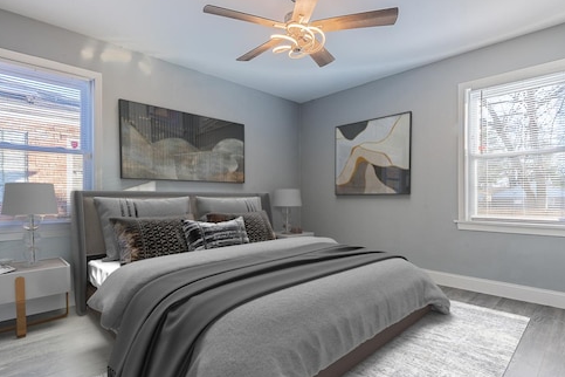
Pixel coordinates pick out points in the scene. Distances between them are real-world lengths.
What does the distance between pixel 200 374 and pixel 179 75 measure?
3492 millimetres

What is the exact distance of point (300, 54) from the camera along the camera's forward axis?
7.87 feet

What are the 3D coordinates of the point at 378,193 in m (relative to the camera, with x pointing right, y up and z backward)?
(1.29, -0.09, -4.34)

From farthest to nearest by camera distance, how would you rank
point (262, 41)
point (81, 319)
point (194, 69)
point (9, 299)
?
point (194, 69), point (262, 41), point (81, 319), point (9, 299)

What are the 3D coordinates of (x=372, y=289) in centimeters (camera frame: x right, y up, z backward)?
(58, -66, -203)

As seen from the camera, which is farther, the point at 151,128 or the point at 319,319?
the point at 151,128

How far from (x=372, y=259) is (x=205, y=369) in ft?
5.28

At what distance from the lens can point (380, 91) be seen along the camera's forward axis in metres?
4.39

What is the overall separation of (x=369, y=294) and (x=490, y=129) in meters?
2.65

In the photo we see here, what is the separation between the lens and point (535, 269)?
10.5ft

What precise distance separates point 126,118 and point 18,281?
5.99 feet

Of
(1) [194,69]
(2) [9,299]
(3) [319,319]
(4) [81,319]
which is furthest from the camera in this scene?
(1) [194,69]

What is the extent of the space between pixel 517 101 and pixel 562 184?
0.93 metres

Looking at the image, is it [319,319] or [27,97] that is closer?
[319,319]

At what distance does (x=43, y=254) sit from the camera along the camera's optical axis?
2812 mm

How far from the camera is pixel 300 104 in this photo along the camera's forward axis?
5.40 meters

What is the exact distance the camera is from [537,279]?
3.18 m

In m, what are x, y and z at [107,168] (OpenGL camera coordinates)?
(-1.82, 0.20, -3.25)

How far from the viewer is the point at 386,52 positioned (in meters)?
3.60

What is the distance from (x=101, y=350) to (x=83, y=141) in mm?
2047

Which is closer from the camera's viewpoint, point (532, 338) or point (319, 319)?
point (319, 319)

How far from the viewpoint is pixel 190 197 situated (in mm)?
3656

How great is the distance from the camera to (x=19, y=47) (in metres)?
2.77
